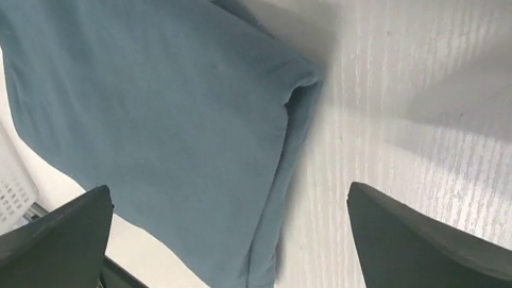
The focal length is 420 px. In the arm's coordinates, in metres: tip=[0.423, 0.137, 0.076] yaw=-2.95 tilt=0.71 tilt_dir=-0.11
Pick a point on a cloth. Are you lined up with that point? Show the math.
Cloth: at (144, 91)
Spot straight below the gripper: (308, 121)
Error right in the image ~ -0.099 m
Error up in the image ~ -0.018 m (measured parallel to the ground, though from here the point appears above the landing spot)
Image right, in the arm's axes = (cos(yaw), sin(yaw)) = (cos(-2.95), sin(-2.95)) = (-0.982, -0.190)
Image up, in the arm's axes = (-sin(yaw), cos(yaw)) = (0.190, -0.982)
Move = error right * image right + error up * image up = -0.099 * (-0.982, -0.190) + (-0.018) * (0.190, -0.982) = (0.094, 0.036) m
Target = tip + move = (0.423, 0.137) + (0.094, 0.036) = (0.517, 0.173) m
Length of the move = sqrt(0.094**2 + 0.036**2) = 0.101 m
Lined up (within 0.02 m)? 0.101 >= 0.02, so no
